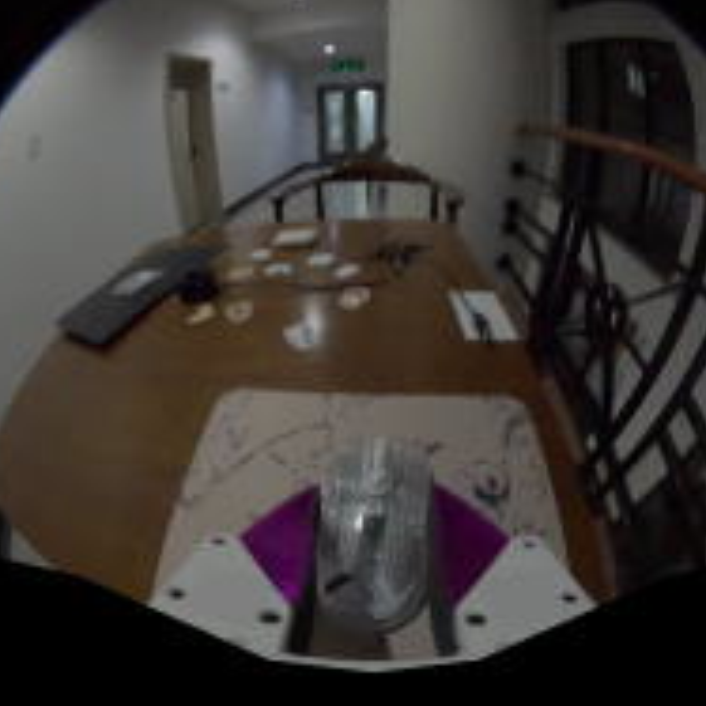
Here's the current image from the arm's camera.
How much depth separates point (522, 628) from point (549, 360)?
40.3 inches
So which is further, point (443, 285) or point (266, 639)?
point (443, 285)
Work out how far point (251, 368) is from the camera's viewpoint.
12.0 inches
